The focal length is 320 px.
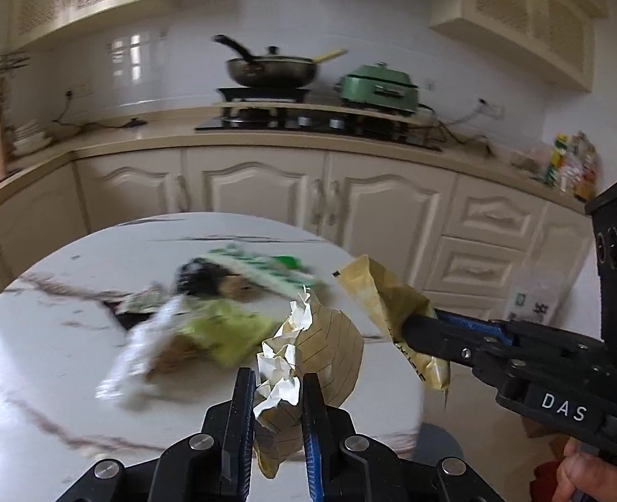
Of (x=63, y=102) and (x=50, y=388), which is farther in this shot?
(x=63, y=102)

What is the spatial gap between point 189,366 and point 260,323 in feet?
0.296

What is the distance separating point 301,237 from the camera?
0.547 meters

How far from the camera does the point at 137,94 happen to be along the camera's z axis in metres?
1.265

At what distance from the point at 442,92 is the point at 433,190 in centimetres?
69.4

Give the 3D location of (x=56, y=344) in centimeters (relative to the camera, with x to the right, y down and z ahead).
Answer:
(-30.3, 10.1, 29.2)

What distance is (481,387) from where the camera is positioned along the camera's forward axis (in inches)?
44.96

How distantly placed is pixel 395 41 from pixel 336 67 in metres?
0.310

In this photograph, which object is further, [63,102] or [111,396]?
[63,102]

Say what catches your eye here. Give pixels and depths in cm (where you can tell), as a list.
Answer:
- pan [272,68]: 91.7 cm
- green cooker [379,89]: 90.8 cm
- crumpled beige lined paper [326,348]
- wrapper [382,286]
- round white marble table [19,404]: 21.0 cm

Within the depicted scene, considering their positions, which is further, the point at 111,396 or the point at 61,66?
the point at 61,66

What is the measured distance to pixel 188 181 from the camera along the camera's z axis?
945 millimetres

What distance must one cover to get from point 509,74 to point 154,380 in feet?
6.081

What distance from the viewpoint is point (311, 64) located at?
0.964m

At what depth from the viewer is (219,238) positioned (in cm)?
52.5

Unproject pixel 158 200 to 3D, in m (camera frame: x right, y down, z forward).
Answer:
(-0.480, -0.178, 0.971)

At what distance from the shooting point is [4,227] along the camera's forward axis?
55.5 centimetres

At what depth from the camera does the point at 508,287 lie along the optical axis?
3.907 feet
